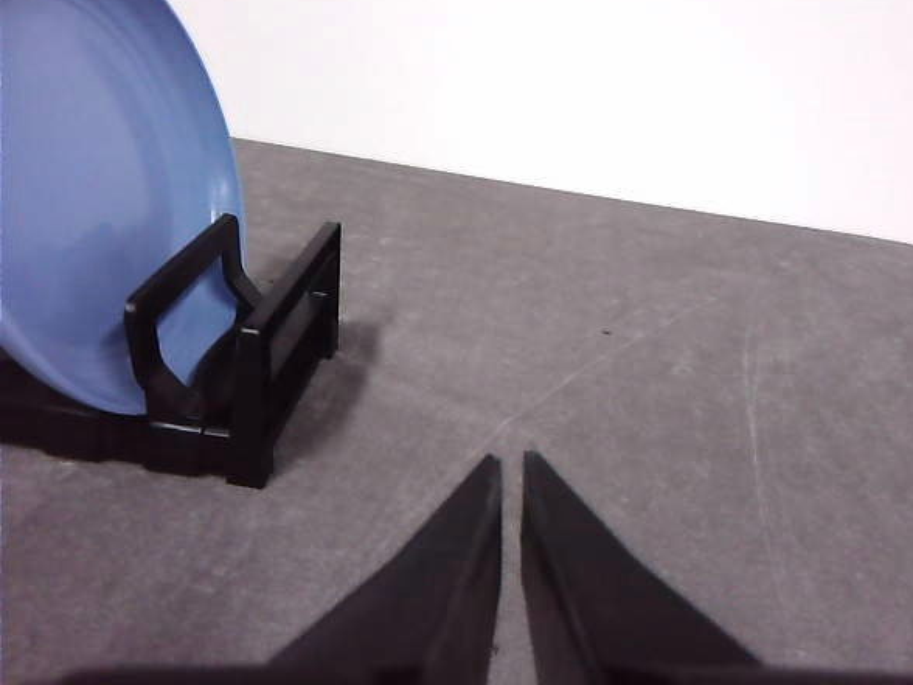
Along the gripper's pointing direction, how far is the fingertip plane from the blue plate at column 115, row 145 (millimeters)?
About 230 millimeters, forward only.

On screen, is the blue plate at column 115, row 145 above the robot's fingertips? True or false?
True.

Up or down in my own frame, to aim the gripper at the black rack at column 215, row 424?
Shift down.

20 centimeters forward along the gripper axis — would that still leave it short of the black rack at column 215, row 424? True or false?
false

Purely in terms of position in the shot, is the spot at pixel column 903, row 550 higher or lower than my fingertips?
In the shot, the spot at pixel column 903, row 550 appears lower than the fingertips.

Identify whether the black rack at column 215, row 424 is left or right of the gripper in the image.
Left, judging by the image.

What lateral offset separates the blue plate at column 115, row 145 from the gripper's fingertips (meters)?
It comes to 0.184 meters left.

